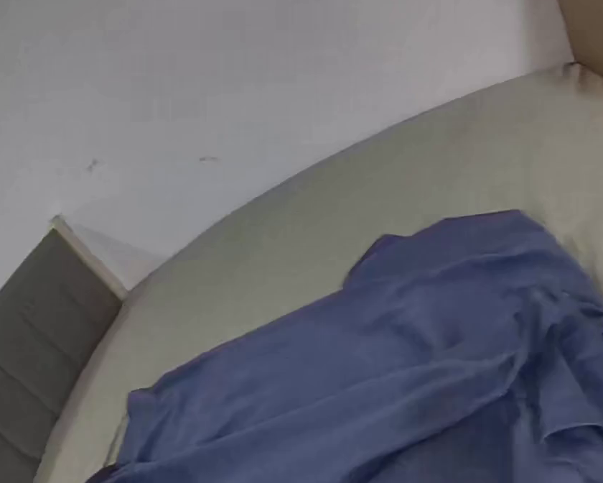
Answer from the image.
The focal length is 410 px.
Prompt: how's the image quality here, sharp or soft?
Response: It's fairly soft and a bit dim, with little fine detail.

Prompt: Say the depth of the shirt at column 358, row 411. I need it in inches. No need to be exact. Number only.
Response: 11

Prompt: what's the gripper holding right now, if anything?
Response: can't see it holding anything

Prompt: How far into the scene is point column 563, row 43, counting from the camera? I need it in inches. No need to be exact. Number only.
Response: 30

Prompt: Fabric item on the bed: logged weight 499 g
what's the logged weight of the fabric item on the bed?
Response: 499 g

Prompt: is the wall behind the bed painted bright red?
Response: No, the wall is a plain whitish grey.

